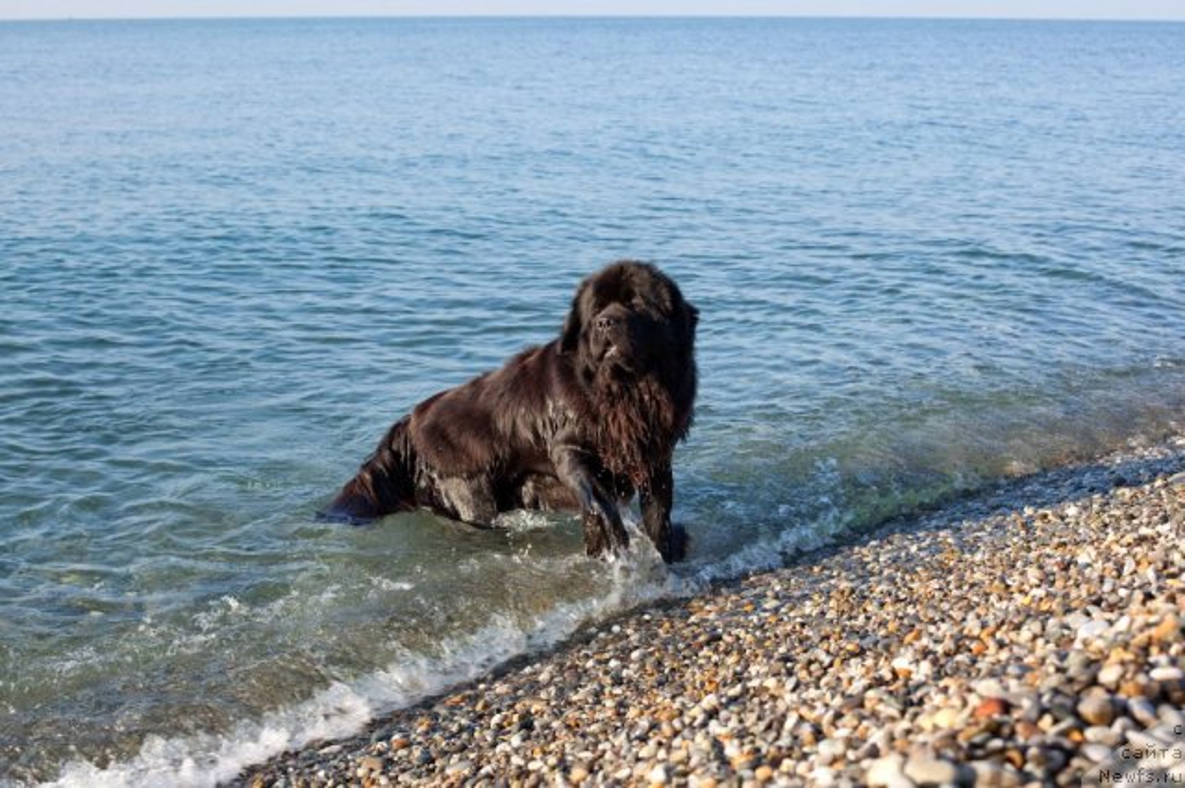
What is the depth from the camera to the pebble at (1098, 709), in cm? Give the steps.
Opposite edges: (1076, 709), (1115, 709)
Physical size across the view ≈ 12.0 cm
Size in pixels = 1115 − 1076 = 39 px
Focal length ≈ 1260 px
Distance from the camera = focal length × physical size / size in pixels = 1260 × 12.0 / 39 = 387.7 cm
